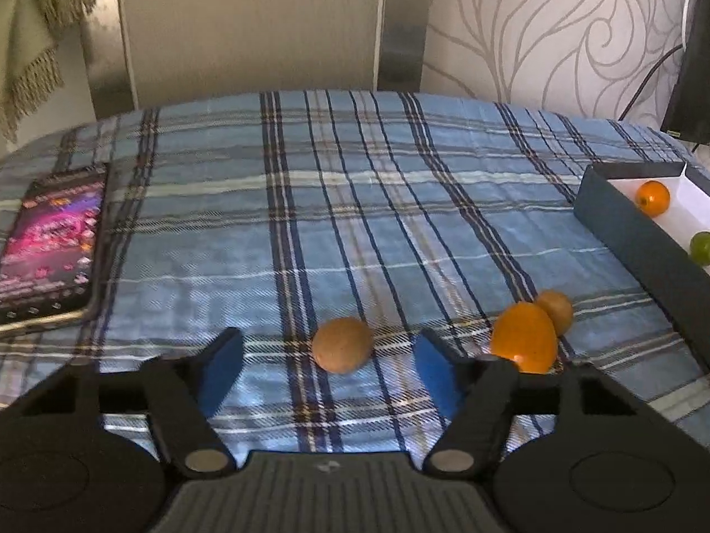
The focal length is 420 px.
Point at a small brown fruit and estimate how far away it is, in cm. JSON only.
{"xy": [342, 346], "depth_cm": 16.7}
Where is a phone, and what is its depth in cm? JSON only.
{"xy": [45, 278], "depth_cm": 19.8}
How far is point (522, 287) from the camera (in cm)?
21.8
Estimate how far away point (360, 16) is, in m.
0.411
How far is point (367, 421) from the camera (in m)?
0.157
